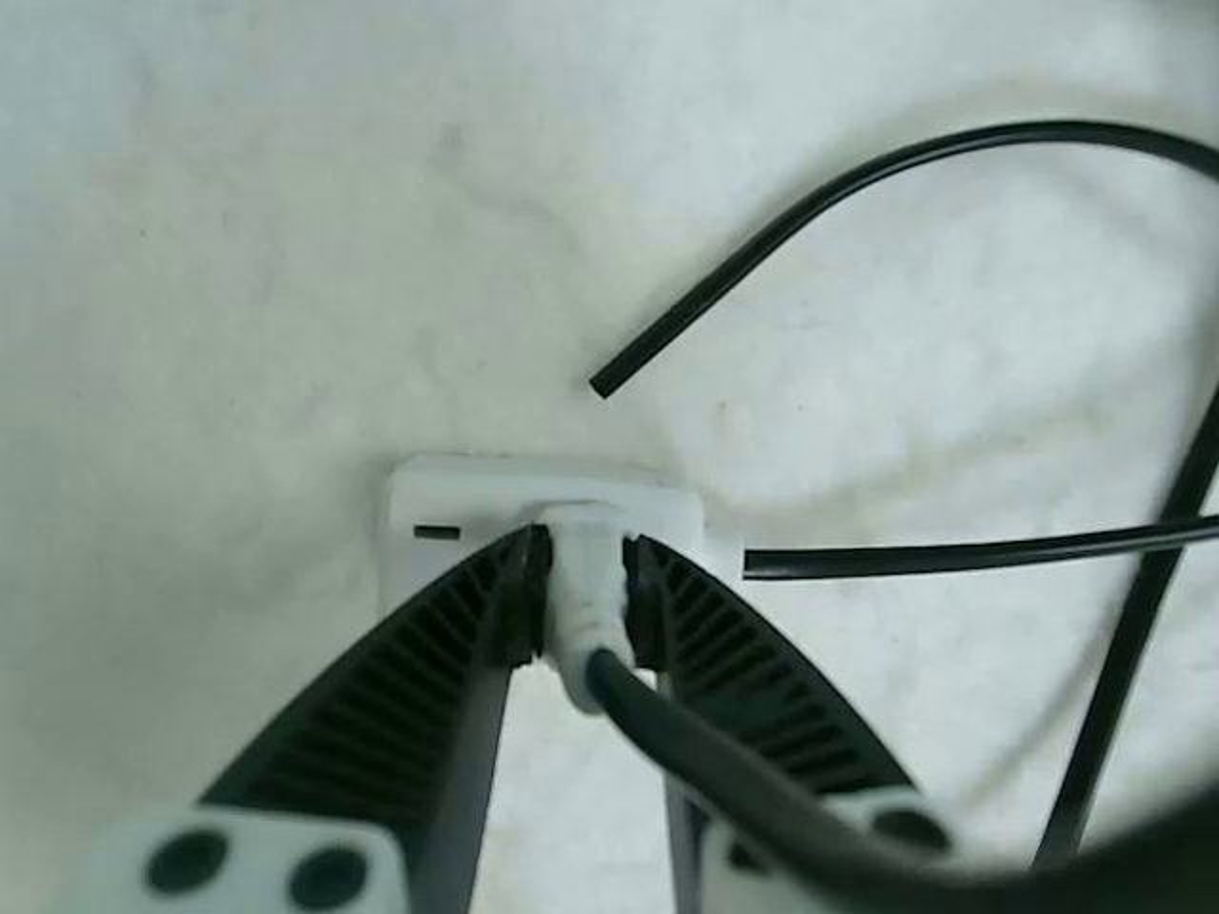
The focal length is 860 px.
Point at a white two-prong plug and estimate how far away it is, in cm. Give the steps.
Pixel: (581, 606)
Opposite edges: (544, 612), (624, 607)
Apparent span = √((624 − 544)² + (612 − 607)²) = 80 px
Real span ≈ 1.2 cm
Depth = focal length × real span ÷ apparent span = 860 × 1.2 ÷ 80 = 12.9 cm
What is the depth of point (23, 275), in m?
0.146
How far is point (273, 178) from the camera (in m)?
0.143
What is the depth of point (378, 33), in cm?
13.6
